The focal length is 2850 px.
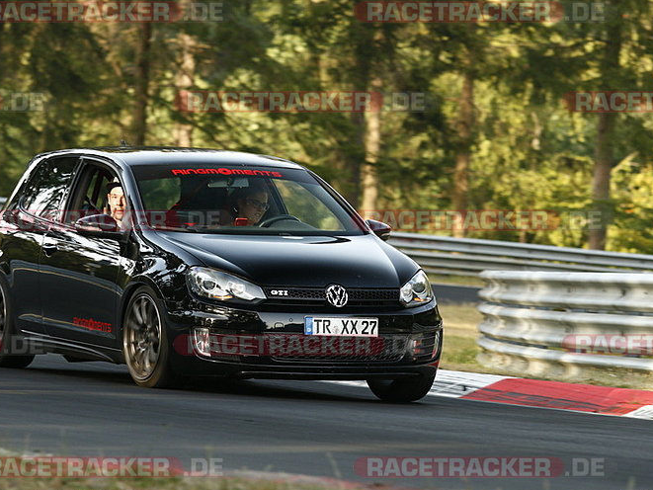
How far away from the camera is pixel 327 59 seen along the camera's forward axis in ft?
206

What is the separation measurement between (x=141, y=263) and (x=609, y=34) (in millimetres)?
42602

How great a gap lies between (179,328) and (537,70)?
44295 mm

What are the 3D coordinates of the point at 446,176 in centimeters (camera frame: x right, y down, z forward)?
(263, -151, 6271)

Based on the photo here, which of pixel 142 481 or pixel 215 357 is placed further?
pixel 215 357

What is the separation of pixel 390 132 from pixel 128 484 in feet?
178

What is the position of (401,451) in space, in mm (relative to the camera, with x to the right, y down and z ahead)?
(356, 981, 13519)

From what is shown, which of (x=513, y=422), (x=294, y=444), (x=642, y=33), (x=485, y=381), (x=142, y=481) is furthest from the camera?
(x=642, y=33)

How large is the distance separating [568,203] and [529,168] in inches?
157

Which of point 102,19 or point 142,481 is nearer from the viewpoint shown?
point 142,481

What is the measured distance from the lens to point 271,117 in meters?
62.9

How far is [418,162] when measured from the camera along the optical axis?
62.6m

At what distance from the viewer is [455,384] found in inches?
838

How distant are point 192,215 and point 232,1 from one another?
41.4 meters

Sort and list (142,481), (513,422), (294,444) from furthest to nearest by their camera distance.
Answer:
(513,422), (294,444), (142,481)

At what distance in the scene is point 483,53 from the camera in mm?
62035

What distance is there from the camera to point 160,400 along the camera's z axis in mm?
16804

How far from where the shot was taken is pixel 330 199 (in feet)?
68.4

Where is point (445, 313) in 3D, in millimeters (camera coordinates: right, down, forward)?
(1596, 924, 38390)

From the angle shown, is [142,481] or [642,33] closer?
[142,481]

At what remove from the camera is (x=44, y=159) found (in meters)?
22.2

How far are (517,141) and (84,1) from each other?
17.3 metres

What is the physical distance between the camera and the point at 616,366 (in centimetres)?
2174
